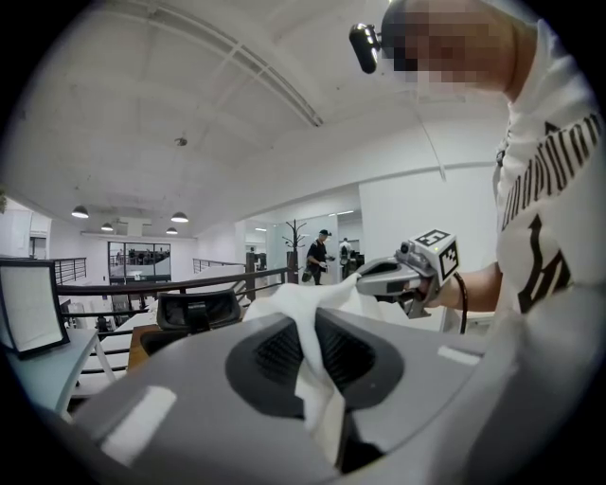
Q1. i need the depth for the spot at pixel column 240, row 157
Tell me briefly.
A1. Close to 3.10 m.

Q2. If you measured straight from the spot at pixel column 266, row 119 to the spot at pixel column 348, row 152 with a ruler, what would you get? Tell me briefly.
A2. Roughly 1.65 m.

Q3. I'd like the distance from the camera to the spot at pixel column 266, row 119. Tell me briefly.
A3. I'd say 2.09 m.

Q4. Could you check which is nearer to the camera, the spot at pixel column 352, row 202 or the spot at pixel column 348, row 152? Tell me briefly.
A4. the spot at pixel column 348, row 152

